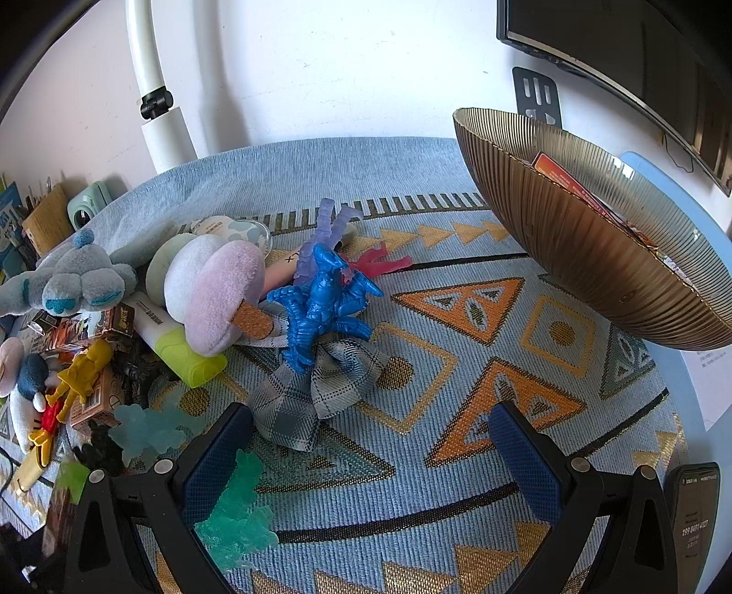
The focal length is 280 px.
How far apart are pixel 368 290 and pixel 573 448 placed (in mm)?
118

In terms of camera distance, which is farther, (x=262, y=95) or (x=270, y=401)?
(x=262, y=95)

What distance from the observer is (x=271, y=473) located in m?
0.098

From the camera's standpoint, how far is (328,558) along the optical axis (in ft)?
0.252

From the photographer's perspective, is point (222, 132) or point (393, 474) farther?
point (222, 132)

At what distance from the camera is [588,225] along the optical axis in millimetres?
71

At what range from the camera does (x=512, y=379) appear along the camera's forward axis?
118mm

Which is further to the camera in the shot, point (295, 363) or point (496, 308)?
point (496, 308)

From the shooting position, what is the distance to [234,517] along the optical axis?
0.250 feet

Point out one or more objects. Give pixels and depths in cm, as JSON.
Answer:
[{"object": "plaid cloth bow", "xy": [311, 393], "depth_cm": 10.7}, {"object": "ribbed bronze bowl", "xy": [586, 247], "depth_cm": 7.8}]

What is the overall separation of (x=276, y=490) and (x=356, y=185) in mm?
234

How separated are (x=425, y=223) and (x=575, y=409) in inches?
6.10

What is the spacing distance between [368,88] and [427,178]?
14.4 centimetres

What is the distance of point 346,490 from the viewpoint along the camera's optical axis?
0.310ft

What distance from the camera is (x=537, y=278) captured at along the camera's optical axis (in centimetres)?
15.6

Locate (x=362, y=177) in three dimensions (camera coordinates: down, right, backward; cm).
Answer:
(-13.3, -0.5, -23.7)

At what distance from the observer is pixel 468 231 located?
185 mm

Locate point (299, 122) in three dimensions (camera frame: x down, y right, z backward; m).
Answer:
(-0.234, -0.081, -0.263)
